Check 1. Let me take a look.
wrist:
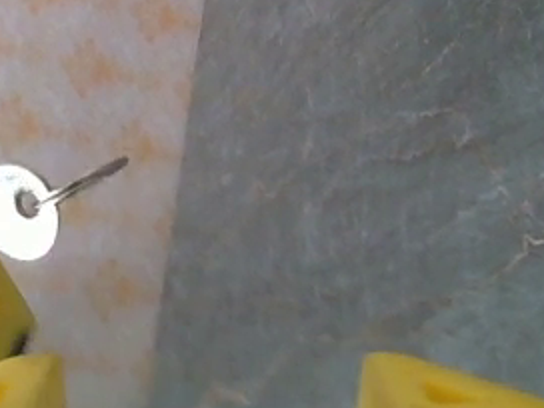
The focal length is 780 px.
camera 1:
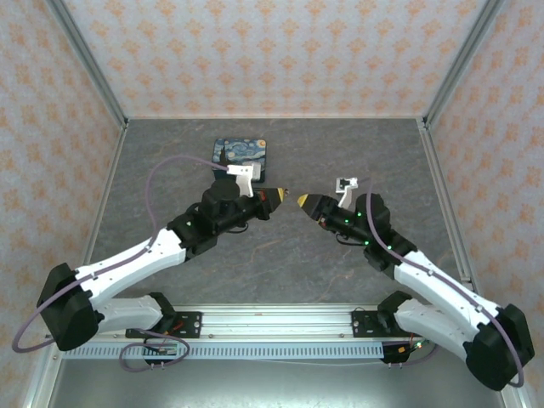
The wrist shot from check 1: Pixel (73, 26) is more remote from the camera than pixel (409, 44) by 31.2 centimetres.
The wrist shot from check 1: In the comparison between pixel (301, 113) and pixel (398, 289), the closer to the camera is pixel (398, 289).
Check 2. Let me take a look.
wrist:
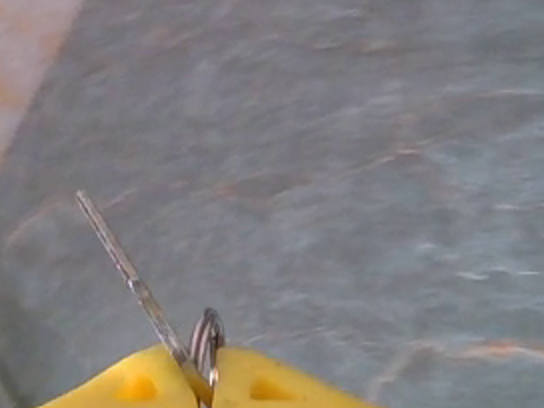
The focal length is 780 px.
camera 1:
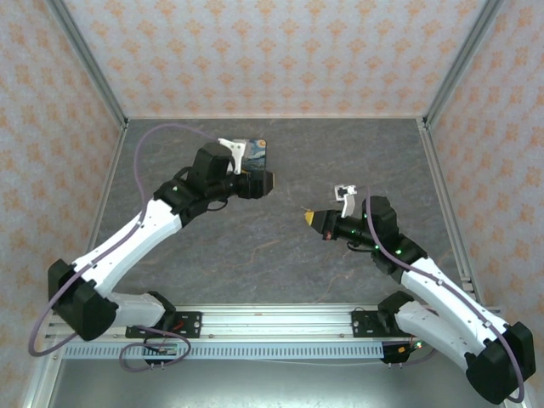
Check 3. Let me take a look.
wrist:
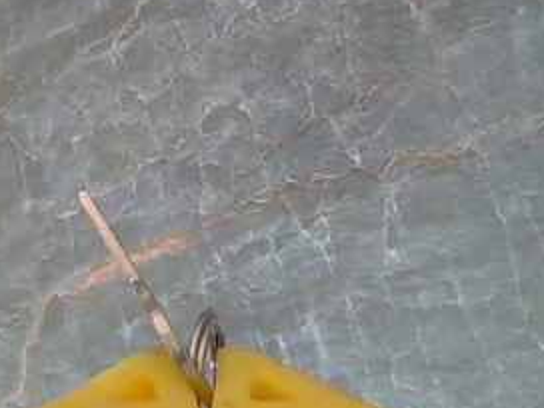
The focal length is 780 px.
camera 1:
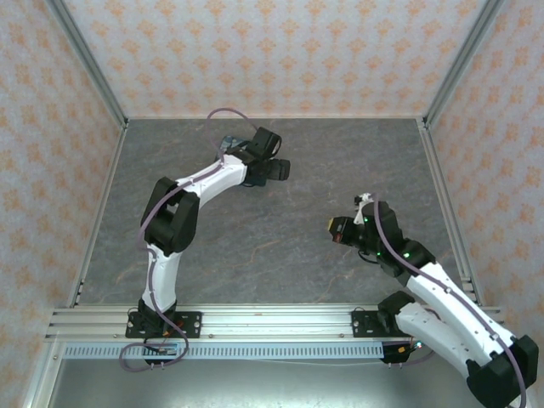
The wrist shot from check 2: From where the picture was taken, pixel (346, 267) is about 37.5 centimetres away.
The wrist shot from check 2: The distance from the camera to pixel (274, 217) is 42.2 centimetres.
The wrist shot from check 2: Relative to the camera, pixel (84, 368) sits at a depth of 49.7 centimetres.
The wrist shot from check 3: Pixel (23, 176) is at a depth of 33.9 centimetres.
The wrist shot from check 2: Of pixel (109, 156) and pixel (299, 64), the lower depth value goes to pixel (299, 64).
